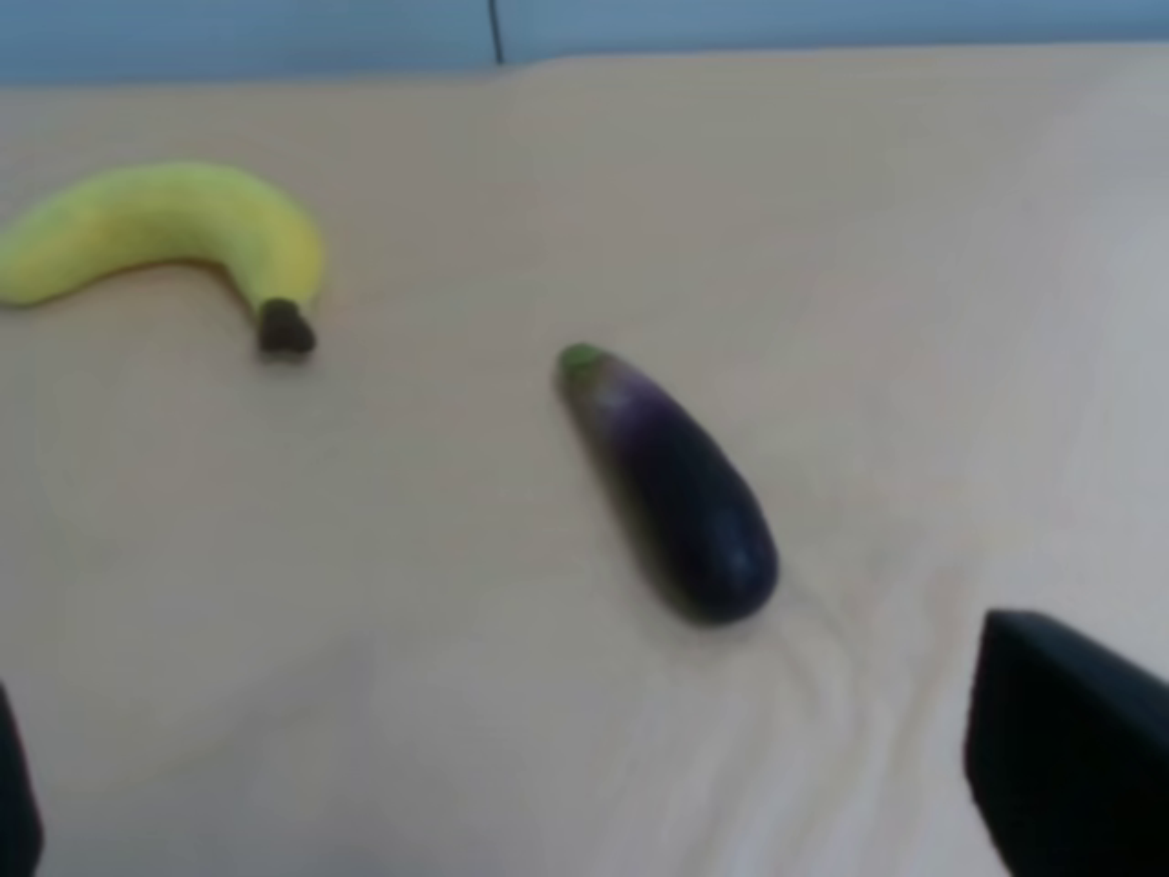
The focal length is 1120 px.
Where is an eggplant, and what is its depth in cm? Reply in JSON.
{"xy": [674, 483], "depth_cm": 45.4}
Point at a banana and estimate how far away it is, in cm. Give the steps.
Position in the image: (167, 227)
Edge pixels: (20, 217), (322, 273)
Apparent size = sqrt((322 - 20)^2 + (273 - 217)^2) = 307 px
Physical size: about 15.6 cm
Depth = focal length * physical size / apparent size = 1120 * 15.6 / 307 = 56.9 cm
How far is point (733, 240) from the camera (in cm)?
59.4
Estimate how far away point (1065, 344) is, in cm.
53.5
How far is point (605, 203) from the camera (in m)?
0.621
